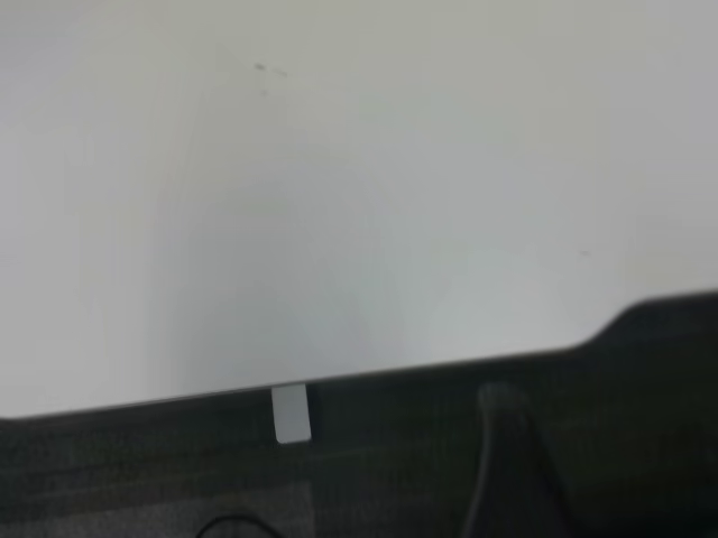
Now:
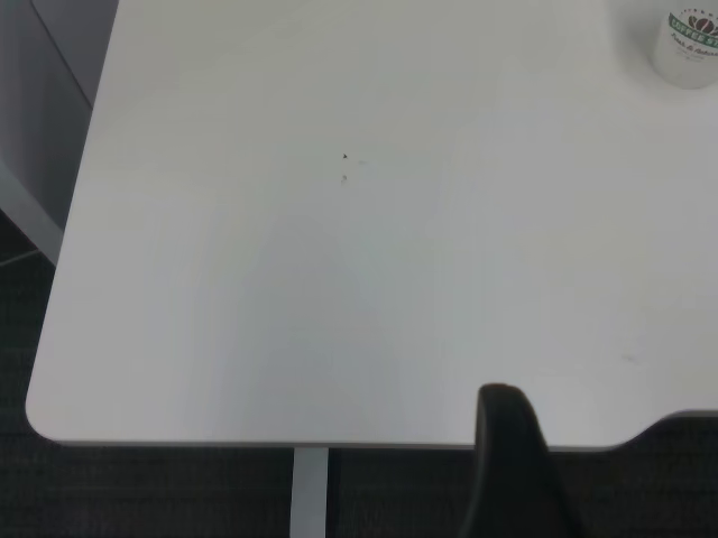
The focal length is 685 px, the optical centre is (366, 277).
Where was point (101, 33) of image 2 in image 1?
out of view
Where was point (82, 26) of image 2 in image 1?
out of view
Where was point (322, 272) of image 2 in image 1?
[255, 200]
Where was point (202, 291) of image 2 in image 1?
[130, 239]
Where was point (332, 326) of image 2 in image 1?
[275, 257]
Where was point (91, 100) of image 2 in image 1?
out of view
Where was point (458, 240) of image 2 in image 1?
[394, 144]
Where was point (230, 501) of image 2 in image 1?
[211, 411]
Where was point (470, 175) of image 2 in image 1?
[398, 68]
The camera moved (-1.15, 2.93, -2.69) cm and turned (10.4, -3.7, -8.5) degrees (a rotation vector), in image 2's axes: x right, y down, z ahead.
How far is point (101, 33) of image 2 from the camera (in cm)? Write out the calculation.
Match in image 1: out of view, so can't triangulate
Depth ≈ 109.9 cm
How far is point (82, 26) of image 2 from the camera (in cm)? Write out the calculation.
Match in image 1: out of view, so can't triangulate
Depth ≈ 106.4 cm
